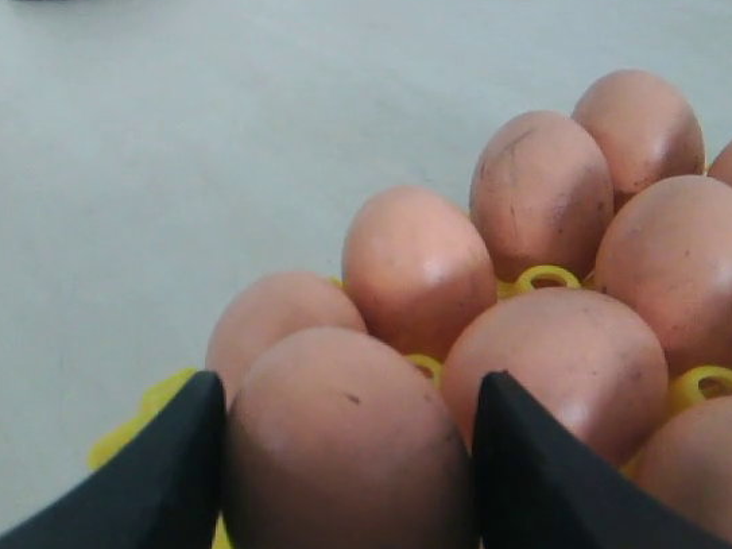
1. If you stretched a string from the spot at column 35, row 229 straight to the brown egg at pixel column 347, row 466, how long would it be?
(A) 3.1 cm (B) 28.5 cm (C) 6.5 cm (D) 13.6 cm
(B)
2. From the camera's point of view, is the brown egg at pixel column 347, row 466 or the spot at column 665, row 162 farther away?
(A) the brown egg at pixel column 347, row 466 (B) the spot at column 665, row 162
(B)
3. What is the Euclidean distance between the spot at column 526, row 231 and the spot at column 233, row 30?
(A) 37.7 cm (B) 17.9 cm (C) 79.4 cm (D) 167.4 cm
(A)
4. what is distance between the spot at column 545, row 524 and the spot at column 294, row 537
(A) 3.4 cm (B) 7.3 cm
(A)
